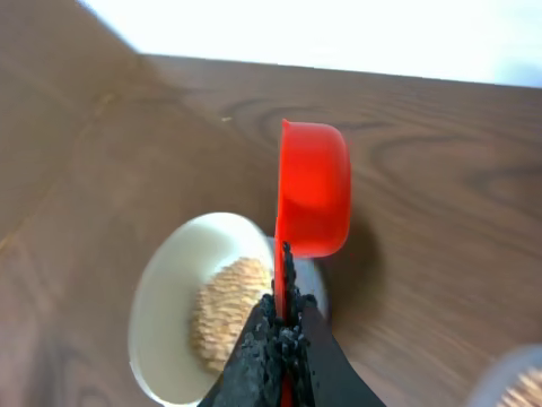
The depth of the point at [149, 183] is 652 millimeters.
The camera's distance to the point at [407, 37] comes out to 377 millimeters.
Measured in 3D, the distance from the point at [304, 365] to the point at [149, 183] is 630 millimeters.
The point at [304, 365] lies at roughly 65 millimeters from the camera.
